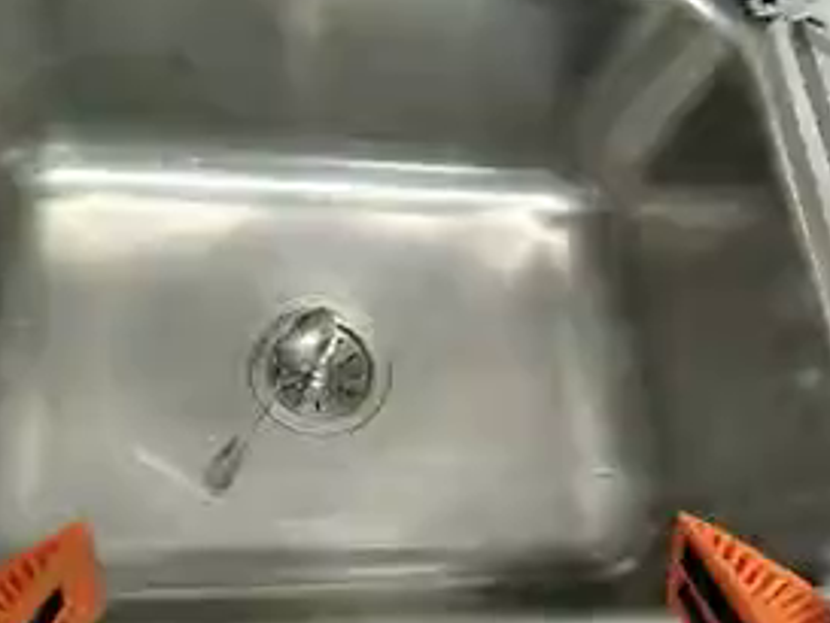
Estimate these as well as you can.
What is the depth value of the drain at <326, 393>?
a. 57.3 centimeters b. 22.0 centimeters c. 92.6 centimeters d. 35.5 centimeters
a. 57.3 centimeters
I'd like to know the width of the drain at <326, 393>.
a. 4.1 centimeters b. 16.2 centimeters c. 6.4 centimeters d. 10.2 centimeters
d. 10.2 centimeters
